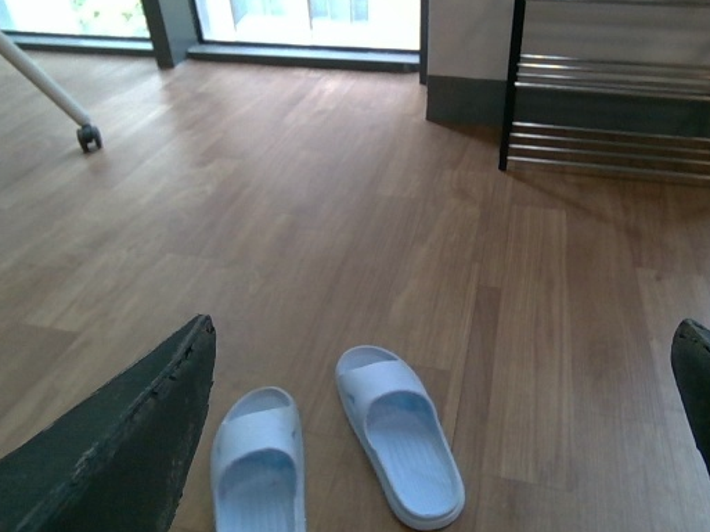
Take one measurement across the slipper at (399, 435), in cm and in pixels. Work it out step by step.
True span ≈ 9.2 cm
Edge pixels: (366, 452), (437, 418)
Span in the image = √((437 − 366)² + (452 − 418)²) = 79 px
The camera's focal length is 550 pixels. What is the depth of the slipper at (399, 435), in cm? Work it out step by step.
Distance = focal length × true span ÷ span in the image = 550 × 9.2 ÷ 79 = 64.1 cm
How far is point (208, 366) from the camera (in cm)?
9.6
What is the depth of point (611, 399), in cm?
69.6
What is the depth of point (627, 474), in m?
0.62
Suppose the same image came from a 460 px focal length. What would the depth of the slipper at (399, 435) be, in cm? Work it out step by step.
Distance = focal length × true span ÷ span in the image = 460 × 9.2 ÷ 79 = 53.6 cm
